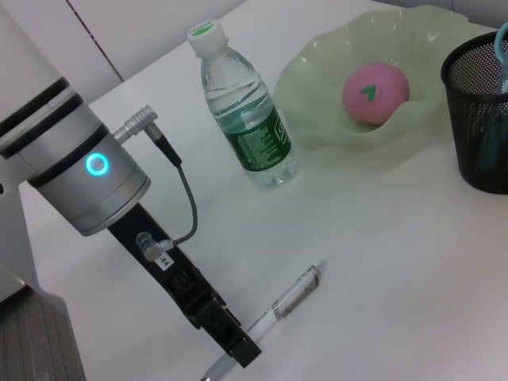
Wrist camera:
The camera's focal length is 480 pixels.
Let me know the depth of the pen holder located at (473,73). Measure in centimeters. 40.1 centimeters
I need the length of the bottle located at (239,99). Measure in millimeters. 181 millimeters
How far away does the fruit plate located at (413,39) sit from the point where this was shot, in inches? 21.9 inches
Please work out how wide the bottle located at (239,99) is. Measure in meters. 0.058 meters
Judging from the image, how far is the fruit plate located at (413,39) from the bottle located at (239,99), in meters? 0.240 meters
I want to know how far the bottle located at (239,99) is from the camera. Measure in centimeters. 45.0 centimeters
